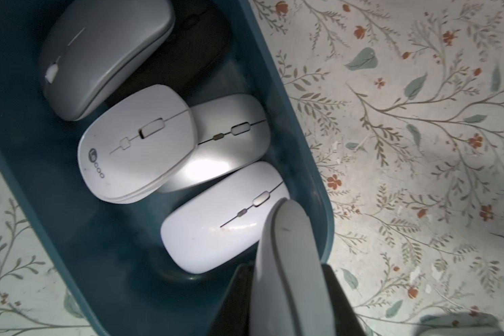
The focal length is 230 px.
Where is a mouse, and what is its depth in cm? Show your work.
Position in the image: (215, 226)
Edge pixels: (169, 255), (284, 183)
Apparent size = √((284 − 169)² + (255 − 183)²) = 136 px
True size ≈ 10.9 cm
Distance from the camera = focal length × true size ÷ apparent size = 230 × 10.9 ÷ 136 = 18.4 cm
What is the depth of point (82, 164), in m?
0.155
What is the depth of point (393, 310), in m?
0.238
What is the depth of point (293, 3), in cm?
20.9
